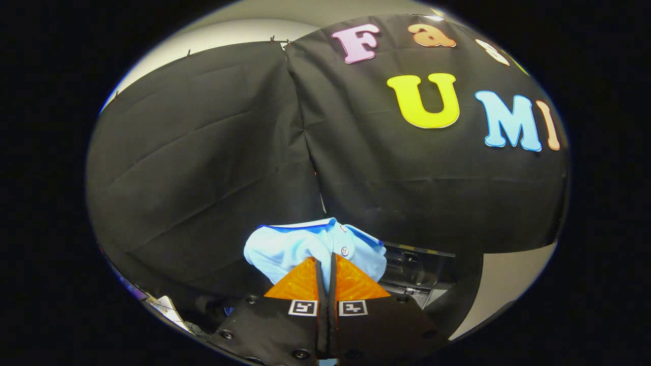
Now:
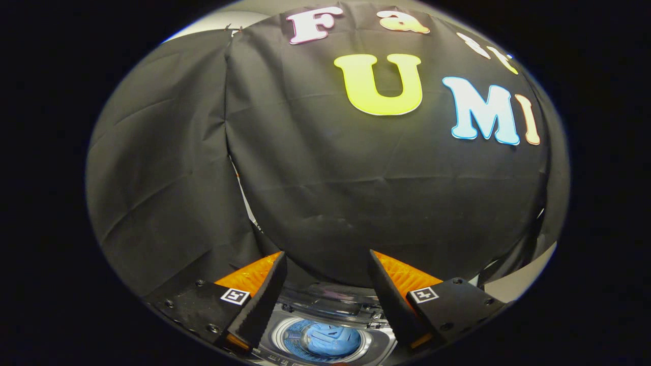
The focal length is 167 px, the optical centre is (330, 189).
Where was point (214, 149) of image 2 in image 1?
[298, 153]
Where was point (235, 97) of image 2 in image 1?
[310, 111]
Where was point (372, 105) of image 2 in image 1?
[420, 120]
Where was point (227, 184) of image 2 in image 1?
[307, 180]
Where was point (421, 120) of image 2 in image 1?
[460, 131]
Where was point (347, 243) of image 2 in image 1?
[400, 232]
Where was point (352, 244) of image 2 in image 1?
[404, 232]
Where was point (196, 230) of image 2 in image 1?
[277, 215]
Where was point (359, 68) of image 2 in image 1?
[408, 88]
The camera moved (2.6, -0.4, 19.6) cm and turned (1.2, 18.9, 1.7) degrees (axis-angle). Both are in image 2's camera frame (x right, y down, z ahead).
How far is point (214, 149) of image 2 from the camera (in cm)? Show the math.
Match in image 1: (298, 153)
Lens distortion: too large to triangulate
Depth: about 53.7 cm
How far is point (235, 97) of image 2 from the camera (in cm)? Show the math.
Match in image 1: (310, 111)
Lens distortion: too large to triangulate
Depth: about 51.4 cm
